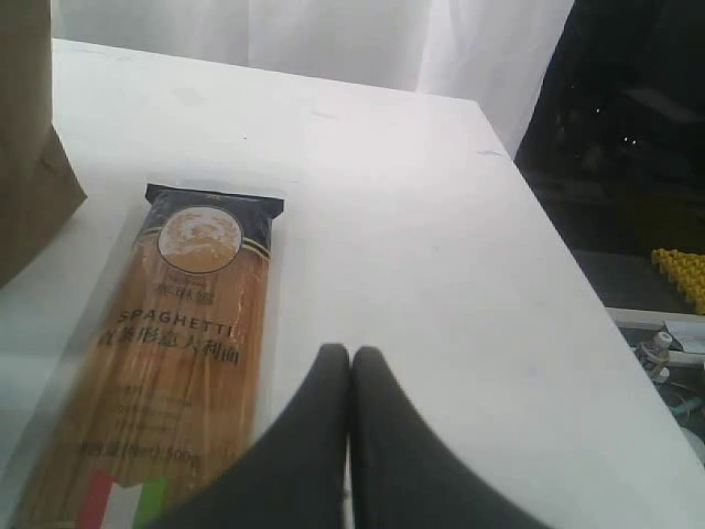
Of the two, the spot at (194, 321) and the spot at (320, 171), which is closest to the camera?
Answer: The spot at (194, 321)
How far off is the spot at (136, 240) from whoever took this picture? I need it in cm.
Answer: 36.2 cm
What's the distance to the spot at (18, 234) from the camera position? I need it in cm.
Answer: 32.4 cm
